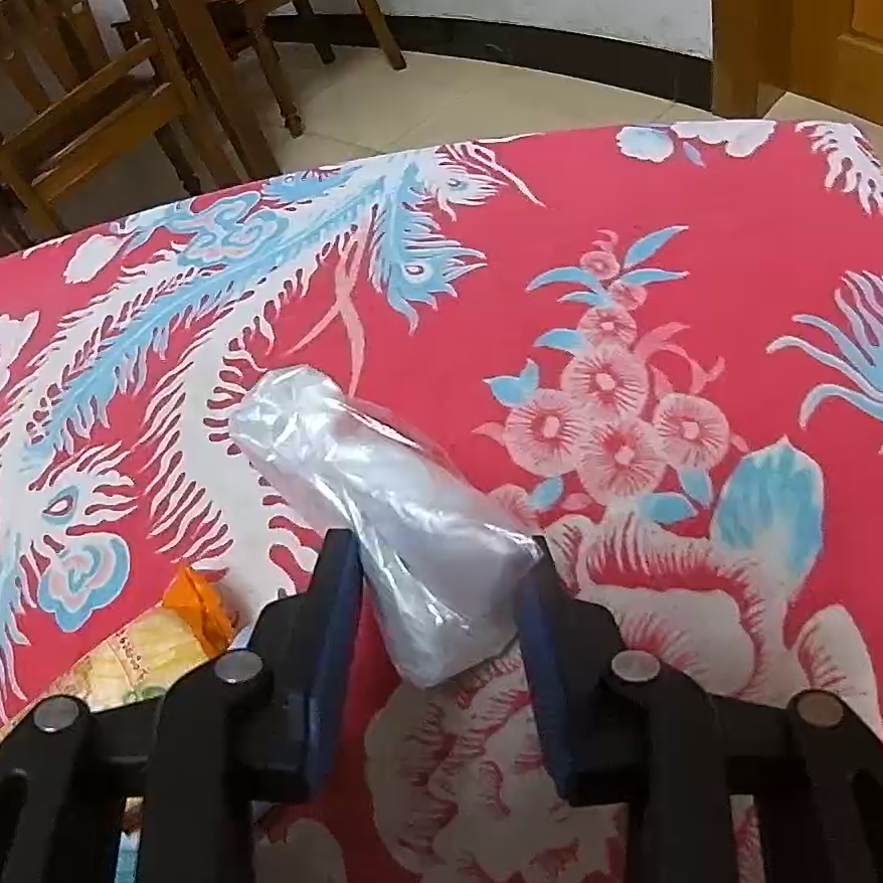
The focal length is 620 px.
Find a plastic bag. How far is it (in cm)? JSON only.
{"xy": [445, 554], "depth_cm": 11.1}
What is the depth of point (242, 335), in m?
0.205
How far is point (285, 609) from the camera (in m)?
0.095
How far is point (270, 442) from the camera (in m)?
0.128
